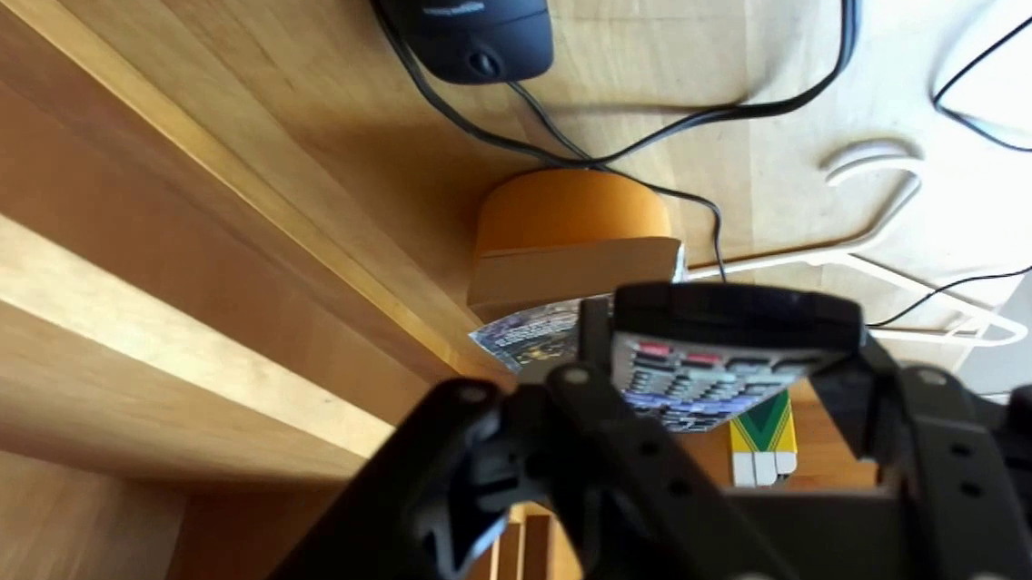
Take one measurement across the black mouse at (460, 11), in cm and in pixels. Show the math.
Physical span ~ 6.1 cm
Edge pixels: (382, 11), (547, 11)
Span in the image = 547 - 382 = 165 px
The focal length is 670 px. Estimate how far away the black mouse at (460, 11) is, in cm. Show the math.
Distance = focal length * physical span / span in the image = 670 * 6.1 / 165 = 24.8 cm
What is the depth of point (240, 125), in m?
0.339
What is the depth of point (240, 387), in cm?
21.3
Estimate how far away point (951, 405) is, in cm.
11.4
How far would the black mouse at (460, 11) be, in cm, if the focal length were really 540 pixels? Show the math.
Distance = focal length * physical span / span in the image = 540 * 6.1 / 165 = 20.0 cm
